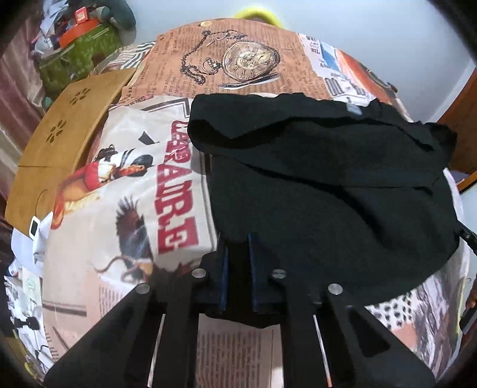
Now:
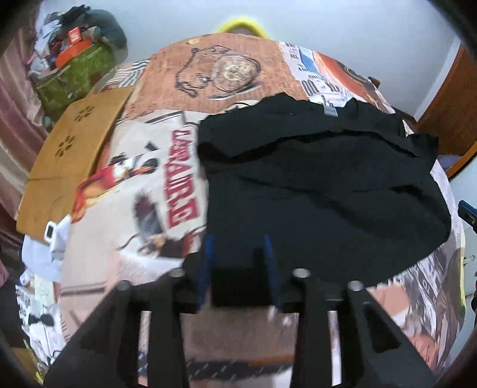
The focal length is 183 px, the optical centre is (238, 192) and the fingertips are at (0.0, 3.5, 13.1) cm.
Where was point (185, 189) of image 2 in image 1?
[181, 203]
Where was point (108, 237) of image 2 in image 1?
[86, 255]
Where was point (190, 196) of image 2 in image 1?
[186, 214]
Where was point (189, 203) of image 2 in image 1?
[184, 224]
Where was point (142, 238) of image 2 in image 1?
[126, 263]
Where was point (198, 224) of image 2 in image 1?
[196, 254]
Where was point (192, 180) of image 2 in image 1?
[191, 190]
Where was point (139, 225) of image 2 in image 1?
[121, 246]
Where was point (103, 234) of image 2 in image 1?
[80, 251]
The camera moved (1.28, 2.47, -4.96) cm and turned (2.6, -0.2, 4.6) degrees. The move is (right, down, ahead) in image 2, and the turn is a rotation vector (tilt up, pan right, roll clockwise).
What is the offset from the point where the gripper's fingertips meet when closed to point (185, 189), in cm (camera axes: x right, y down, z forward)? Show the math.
Same point in image 1: (181, 203)
Lens distortion: small
Corrected for the turn = (181, 203) rotated by (-2.6, 0.2, -4.6) degrees = (183, 216)
Parallax in y = 216 - 189 = 27 px
Pixels from centre = 216 - 192 = 24 px
Depth = (focal length · move down - pixels from centre · move ahead) / parallax = (183 · 2.47 - 24 · (-4.96)) / 27 = (452.01 - (-119.04)) / 27 = 571.05 / 27 = 21.1 cm
Right of the camera ≈ -6.3 cm
Down from the camera ≈ -0.4 cm
Offset = (right, down, depth) - fingertips = (-6.3, -0.4, 21.1) - (0.0, 3.5, 13.1) = (-6.3, -3.9, 8.0) cm
Would closing now pinch that exact spot? no
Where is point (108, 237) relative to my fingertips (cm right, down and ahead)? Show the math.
Same point in image 1: (86, 255)
Lens distortion: too large to triangulate
Estimated depth ≈ 16.8 cm
Right of the camera ≈ -15.1 cm
Down from the camera ≈ 5.1 cm
Offset = (right, down, depth) - fingertips = (-15.1, 5.1, 16.8) - (0.0, 3.5, 13.1) = (-15.1, 1.6, 3.7) cm
Would closing now pinch that exact spot? no
